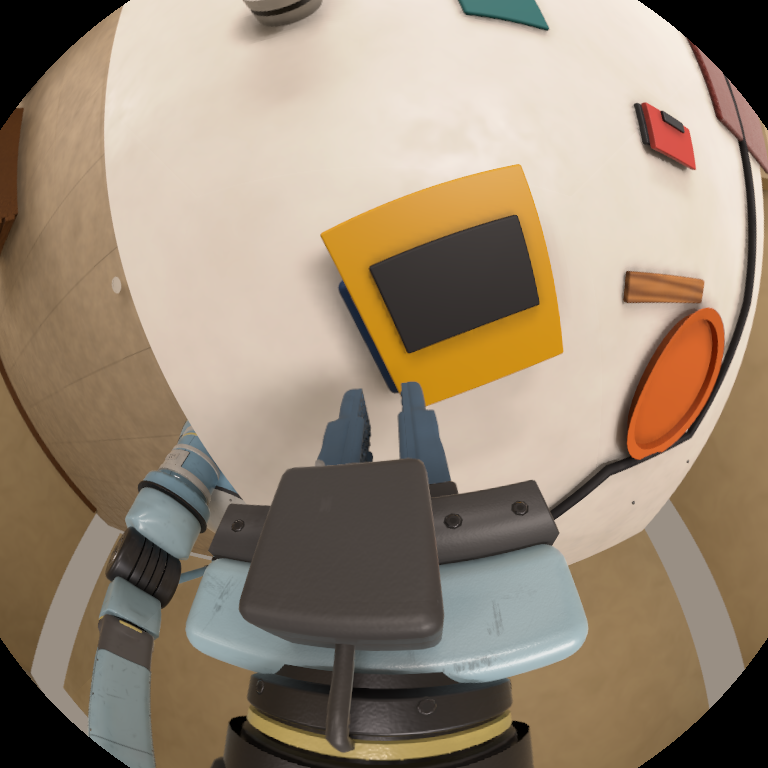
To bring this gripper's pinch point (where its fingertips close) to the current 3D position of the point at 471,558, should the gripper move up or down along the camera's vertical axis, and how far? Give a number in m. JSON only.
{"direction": "down", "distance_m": 0.027}

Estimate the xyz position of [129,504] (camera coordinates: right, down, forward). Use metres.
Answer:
(-3.077, 1.457, 2.115)

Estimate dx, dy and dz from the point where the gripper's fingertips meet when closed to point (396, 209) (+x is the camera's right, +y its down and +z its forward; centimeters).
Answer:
(0.7, -12.5, -0.4)

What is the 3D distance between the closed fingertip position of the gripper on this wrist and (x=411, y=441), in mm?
53

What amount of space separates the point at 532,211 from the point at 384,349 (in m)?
0.15

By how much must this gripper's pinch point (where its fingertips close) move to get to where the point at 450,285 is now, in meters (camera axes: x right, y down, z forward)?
(0.044, -0.079, 0.017)

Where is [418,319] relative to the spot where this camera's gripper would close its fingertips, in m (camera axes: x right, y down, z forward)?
(0.023, -0.057, 0.030)

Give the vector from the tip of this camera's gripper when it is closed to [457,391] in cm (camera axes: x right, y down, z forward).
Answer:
(6.1, -0.6, 6.9)

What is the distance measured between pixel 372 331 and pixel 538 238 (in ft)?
0.47

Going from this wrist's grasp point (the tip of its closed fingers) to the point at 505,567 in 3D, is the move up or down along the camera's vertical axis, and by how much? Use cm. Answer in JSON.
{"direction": "down", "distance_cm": 2.7}

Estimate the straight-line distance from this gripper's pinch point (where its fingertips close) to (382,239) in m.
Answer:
0.11

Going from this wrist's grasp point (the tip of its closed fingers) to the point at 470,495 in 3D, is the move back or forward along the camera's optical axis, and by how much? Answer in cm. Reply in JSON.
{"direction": "back", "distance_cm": 9.0}

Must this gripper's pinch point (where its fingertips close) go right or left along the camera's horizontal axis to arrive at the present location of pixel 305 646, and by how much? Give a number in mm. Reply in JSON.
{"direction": "left", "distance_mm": 16}

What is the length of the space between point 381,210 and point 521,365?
0.534ft

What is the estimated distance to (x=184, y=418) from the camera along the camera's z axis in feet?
4.52

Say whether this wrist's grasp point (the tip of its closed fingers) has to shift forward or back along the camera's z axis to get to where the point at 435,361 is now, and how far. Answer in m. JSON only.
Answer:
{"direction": "forward", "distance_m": 0.054}

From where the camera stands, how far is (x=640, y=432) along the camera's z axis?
35.6cm

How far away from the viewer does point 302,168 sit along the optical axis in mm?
186

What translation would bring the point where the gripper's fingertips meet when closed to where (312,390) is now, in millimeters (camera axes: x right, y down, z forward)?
(-81, -5, 147)

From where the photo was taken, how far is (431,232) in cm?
16.2
